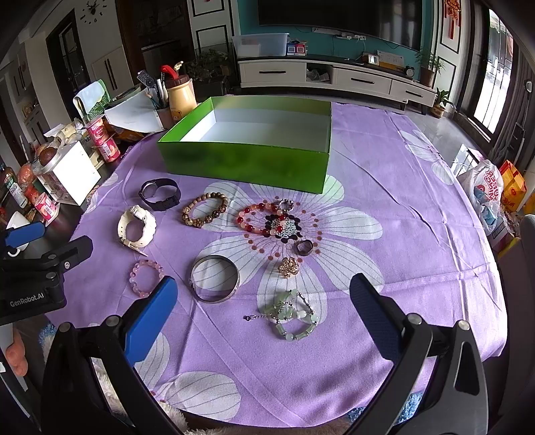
Query: If both were moved onto an empty tray, which would take up more of its surface, the gold flower brooch or the open green cardboard box located at [247, 164]?
Result: the open green cardboard box
Query: Would it be wrong to call the open green cardboard box located at [247, 164] the smaller one compared with the gold flower brooch?
Result: yes
